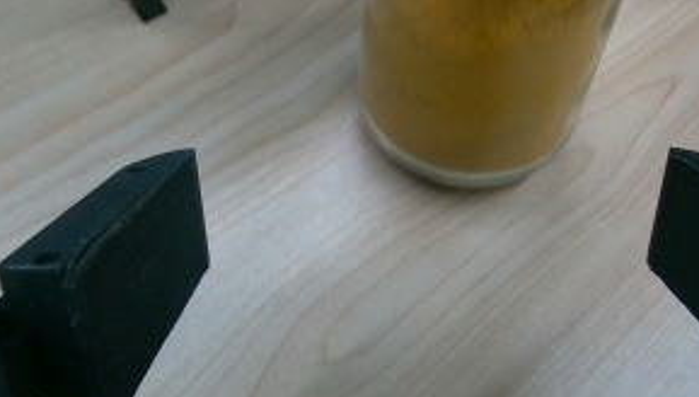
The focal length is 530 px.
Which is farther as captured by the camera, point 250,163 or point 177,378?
point 250,163

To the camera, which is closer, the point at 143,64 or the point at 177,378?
the point at 177,378

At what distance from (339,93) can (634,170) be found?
0.393 feet

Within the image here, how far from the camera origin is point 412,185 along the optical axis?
19.4cm

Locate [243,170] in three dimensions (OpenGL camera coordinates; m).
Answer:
(-0.039, 0.010, -0.195)

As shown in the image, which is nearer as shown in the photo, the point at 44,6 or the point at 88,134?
the point at 88,134

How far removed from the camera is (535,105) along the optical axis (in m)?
0.163

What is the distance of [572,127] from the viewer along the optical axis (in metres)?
0.185

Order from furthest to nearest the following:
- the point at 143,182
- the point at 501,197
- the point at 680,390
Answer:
the point at 501,197 > the point at 680,390 > the point at 143,182

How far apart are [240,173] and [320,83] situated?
0.172 feet

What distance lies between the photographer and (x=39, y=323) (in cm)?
6.7

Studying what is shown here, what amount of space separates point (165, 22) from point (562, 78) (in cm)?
17.0

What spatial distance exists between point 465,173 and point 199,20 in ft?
0.453

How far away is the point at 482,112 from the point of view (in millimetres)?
164

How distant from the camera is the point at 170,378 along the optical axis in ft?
0.529

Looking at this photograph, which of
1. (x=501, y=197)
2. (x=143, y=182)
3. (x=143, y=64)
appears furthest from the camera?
(x=143, y=64)

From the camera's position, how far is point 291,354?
0.165 m

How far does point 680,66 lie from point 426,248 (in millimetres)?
146

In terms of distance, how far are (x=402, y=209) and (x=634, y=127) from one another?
102 mm

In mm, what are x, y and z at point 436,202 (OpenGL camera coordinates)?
(32, -1, -190)

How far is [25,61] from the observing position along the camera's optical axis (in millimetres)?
221

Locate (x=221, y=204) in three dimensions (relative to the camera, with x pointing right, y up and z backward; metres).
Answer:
(-0.045, -0.002, -0.189)

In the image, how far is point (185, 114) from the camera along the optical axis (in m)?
0.208
